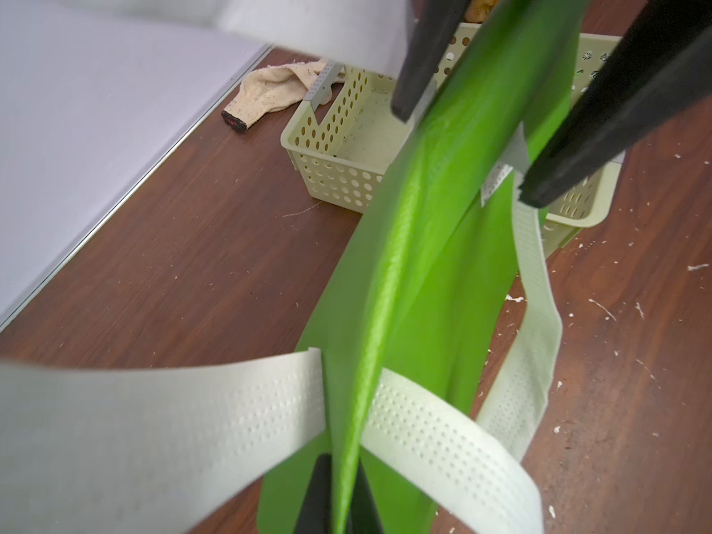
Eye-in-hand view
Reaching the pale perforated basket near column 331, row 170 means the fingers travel 0.3 cm right, 4.9 cm up and 27.3 cm forward.
